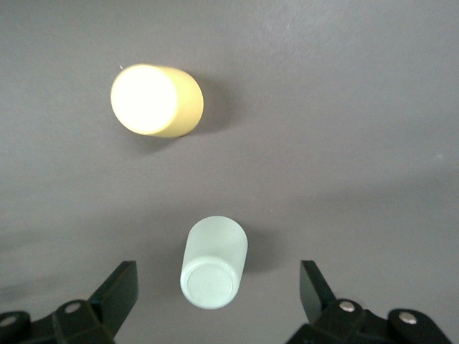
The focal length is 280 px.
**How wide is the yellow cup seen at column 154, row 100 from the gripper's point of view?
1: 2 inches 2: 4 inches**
1

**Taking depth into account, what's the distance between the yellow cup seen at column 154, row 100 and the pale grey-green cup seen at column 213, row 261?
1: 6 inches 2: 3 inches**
1

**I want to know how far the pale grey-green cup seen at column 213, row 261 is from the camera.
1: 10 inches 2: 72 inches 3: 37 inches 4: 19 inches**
1

